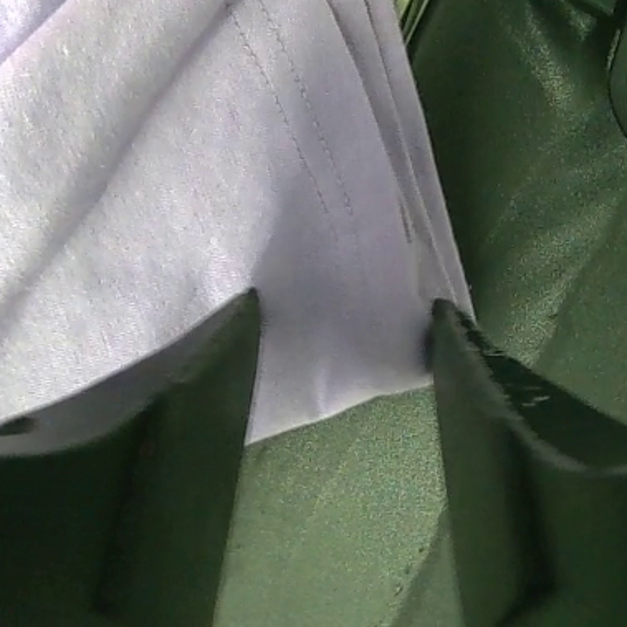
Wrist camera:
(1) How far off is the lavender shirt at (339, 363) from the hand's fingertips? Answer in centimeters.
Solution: 1.9
